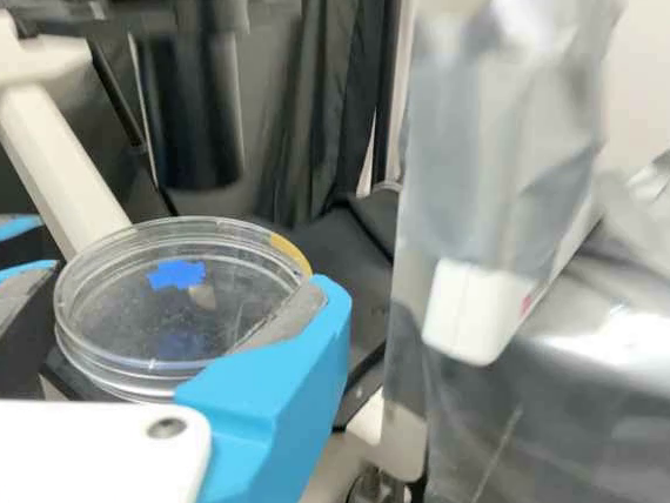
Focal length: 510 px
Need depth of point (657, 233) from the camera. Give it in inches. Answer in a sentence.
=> It's about 7.0 inches away.
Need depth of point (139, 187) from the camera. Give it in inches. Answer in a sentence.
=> It's about 38.3 inches away.
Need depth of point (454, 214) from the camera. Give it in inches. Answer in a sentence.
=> It's about 5.1 inches away.
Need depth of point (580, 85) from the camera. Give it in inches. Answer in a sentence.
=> It's about 4.6 inches away.
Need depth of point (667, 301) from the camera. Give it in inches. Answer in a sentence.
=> It's about 5.6 inches away.
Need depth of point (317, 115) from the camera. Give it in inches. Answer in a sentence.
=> It's about 43.9 inches away.
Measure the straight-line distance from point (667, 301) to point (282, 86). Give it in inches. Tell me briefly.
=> Approximately 38.1 inches.
